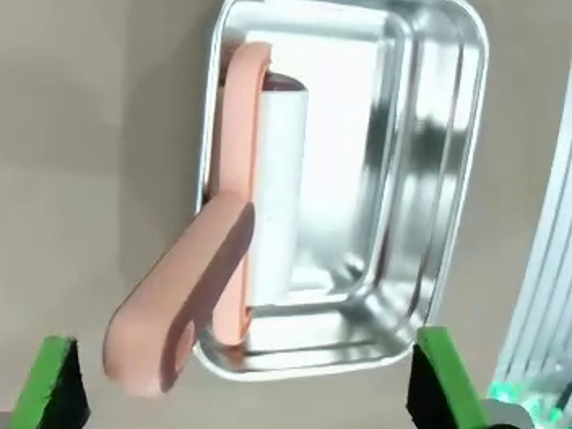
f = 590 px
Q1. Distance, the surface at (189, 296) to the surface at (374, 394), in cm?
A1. approximately 26.2 centimeters

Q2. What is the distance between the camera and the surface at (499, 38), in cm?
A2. approximately 31.6 centimeters

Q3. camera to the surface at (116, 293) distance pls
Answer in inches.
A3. approximately 11.6 inches

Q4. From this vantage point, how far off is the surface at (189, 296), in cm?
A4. approximately 15.4 centimeters

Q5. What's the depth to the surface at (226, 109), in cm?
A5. approximately 21.9 centimeters

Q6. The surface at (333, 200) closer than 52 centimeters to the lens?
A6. yes

